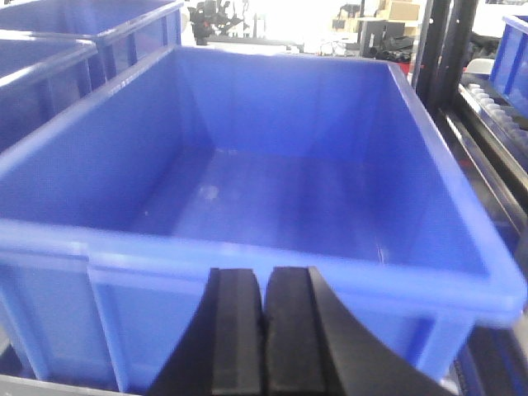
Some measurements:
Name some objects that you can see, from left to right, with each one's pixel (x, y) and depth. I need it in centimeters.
blue plastic bin: [40, 78], 52.0 cm
blue plastic bin: [116, 214], 46.6 cm
blue plastic bin: [123, 32], 73.8 cm
blue plastic bin: [509, 75], 92.1 cm

